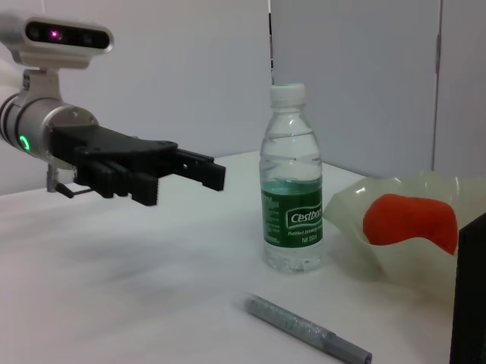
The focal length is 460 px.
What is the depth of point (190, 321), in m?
0.379
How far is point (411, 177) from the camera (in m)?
0.538
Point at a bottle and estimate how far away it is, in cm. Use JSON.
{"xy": [291, 163], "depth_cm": 41.3}
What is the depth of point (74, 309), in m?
0.411
